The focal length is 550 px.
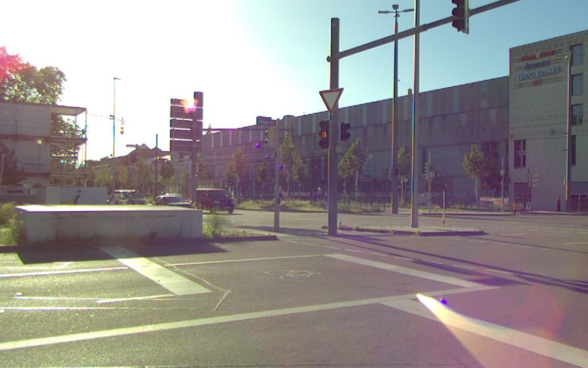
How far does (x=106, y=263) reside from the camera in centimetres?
933

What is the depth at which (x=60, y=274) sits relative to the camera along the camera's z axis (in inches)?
329

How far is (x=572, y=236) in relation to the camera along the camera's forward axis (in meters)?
16.6

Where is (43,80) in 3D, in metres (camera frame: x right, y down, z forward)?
(-29.02, -11.53, 64.51)

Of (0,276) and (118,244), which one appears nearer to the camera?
(0,276)

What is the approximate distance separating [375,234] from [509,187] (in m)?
63.2

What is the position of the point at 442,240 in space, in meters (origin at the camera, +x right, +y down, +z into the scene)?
(3.86, 1.41, 14.18)

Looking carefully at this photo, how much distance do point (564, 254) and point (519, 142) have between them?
65.5 metres

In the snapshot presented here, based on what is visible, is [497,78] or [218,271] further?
[497,78]

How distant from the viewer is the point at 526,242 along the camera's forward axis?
47.1 ft

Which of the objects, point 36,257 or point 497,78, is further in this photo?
point 497,78

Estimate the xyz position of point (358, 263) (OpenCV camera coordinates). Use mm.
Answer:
(1163, 1370, 9905)

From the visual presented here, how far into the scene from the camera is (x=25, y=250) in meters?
10.8

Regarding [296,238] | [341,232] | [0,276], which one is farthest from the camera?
[341,232]

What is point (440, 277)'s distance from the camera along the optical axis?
8.55 meters

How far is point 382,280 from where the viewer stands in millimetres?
8321

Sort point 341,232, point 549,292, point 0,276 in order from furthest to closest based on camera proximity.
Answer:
point 341,232
point 0,276
point 549,292

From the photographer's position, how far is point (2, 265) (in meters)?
9.05

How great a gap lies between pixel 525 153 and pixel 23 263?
70930 mm

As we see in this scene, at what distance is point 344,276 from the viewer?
8.68 metres

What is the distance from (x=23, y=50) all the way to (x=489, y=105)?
60564 millimetres

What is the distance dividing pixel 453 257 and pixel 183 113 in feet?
81.6

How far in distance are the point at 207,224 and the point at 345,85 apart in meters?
5.82
